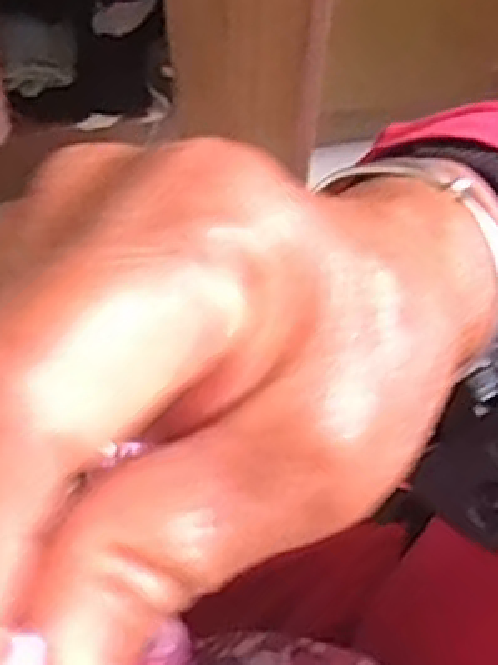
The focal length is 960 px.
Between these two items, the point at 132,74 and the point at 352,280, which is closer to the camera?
the point at 352,280

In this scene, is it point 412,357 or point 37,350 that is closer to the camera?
point 37,350

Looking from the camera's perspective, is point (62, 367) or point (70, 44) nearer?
point (62, 367)

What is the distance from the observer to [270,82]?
25.54 inches

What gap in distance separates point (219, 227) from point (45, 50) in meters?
0.962

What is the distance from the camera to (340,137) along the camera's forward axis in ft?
3.931

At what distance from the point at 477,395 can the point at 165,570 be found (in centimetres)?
13.3

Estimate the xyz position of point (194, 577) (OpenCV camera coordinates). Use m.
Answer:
(-0.008, 0.034, 0.137)

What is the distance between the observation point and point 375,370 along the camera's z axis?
0.484 ft

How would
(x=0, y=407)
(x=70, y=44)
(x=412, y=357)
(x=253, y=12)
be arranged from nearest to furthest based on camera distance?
1. (x=0, y=407)
2. (x=412, y=357)
3. (x=253, y=12)
4. (x=70, y=44)

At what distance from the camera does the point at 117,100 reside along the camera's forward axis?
1103mm

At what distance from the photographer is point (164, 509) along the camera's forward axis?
0.137 metres

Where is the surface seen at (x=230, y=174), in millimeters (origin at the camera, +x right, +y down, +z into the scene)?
(-2, -21, 130)

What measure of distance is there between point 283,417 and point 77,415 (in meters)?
0.040

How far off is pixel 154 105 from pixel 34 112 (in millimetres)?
141

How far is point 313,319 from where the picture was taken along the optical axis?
0.139 metres

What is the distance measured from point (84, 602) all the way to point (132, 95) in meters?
1.035

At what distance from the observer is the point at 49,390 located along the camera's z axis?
0.105 meters

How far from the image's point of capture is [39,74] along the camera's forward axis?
1.036 meters

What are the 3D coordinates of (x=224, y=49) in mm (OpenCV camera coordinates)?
(-19, -218, 731)

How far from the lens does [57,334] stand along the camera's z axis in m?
0.107

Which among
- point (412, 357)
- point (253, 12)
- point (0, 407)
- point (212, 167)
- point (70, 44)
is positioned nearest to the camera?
point (0, 407)

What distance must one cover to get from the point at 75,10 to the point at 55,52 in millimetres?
50
